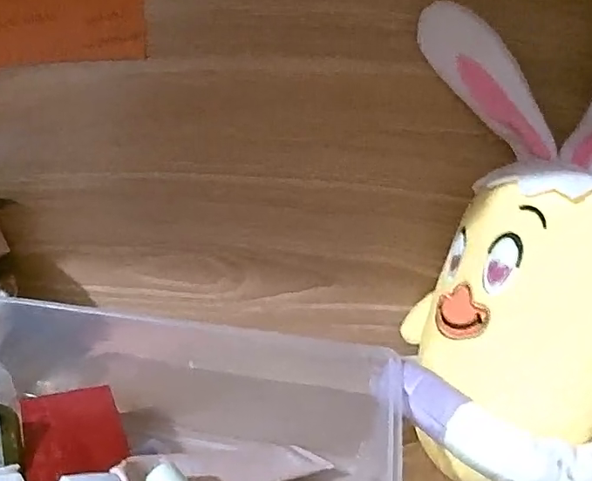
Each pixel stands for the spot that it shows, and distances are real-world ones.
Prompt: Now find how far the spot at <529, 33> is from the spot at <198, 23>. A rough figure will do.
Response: 208 millimeters.

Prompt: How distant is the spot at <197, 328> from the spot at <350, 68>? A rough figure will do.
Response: 185 millimeters.

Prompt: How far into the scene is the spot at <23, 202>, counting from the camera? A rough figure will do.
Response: 362 millimeters.

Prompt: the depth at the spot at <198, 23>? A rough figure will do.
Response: 319 millimeters.

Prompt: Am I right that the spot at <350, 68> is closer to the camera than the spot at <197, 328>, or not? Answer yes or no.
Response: No.

